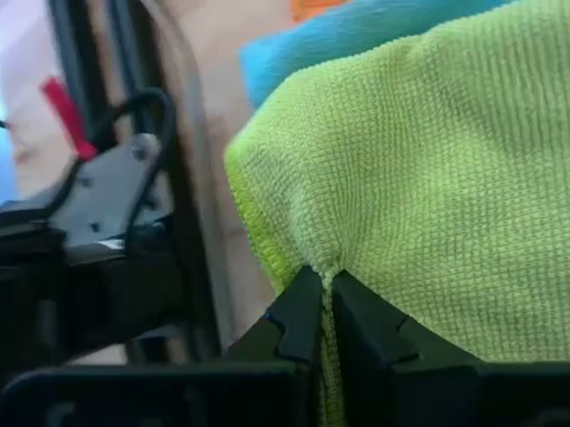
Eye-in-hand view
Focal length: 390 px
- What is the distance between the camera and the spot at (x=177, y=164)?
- 22.6 centimetres
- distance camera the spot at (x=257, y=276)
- 21.6 centimetres
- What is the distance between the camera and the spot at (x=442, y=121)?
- 11.2 centimetres
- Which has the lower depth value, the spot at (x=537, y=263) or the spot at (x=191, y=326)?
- the spot at (x=537, y=263)
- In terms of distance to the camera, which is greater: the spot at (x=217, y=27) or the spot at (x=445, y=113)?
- the spot at (x=217, y=27)
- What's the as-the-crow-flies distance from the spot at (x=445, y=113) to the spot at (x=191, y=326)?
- 16.9 centimetres
